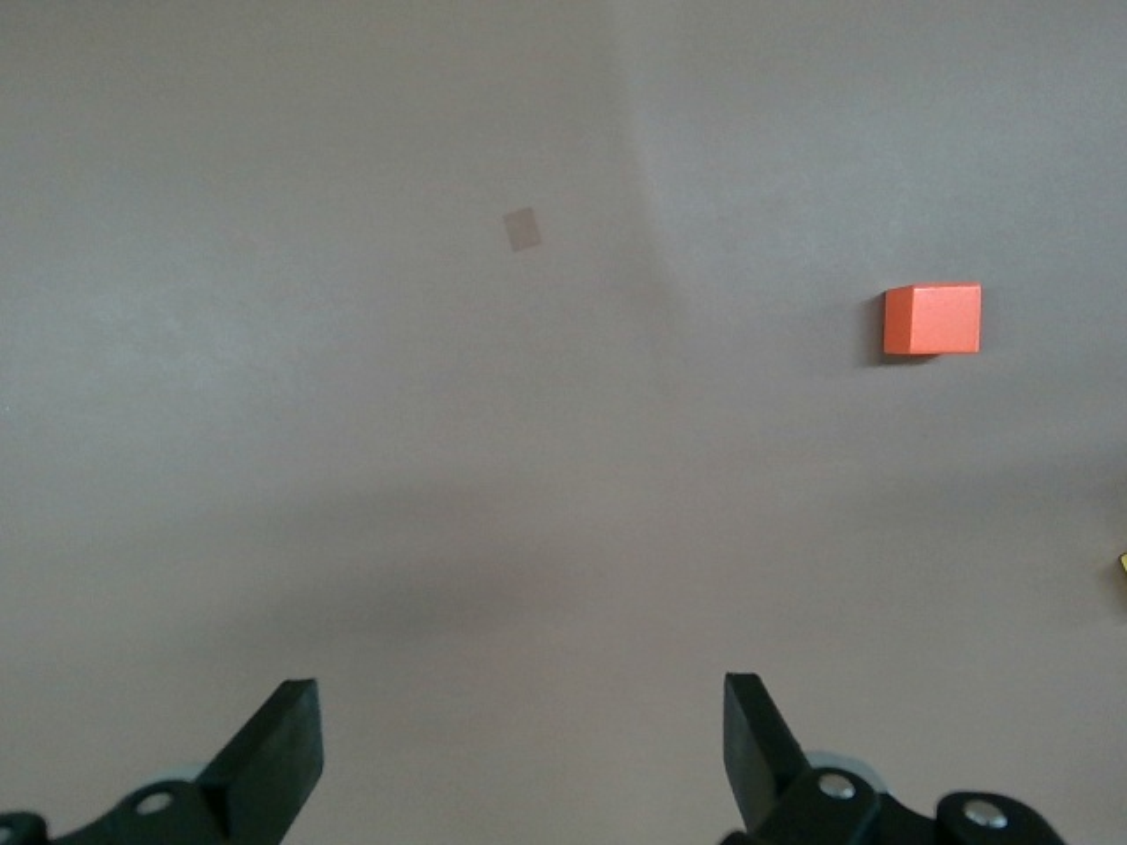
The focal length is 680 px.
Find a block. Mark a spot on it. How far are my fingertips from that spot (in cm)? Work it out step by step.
Where the fingertips would meet: pixel (526, 688), depth ≈ 16.4 cm
Block: pixel (934, 317), depth ≈ 48.3 cm
Forward = object depth - fingertip depth = 48.3 - 16.4 = 31.9 cm
Right of the fingertips ≈ 27.0 cm
Down from the fingertips ≈ -14.2 cm
Straight-line distance = sqrt(forward^2 + right^2 + down^2) = sqrt(31.9^2 + 27.0^2 + (-14.2)^2) = 44.1 cm
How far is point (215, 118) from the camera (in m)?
0.531
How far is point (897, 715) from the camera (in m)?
0.567
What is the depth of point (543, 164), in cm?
52.4
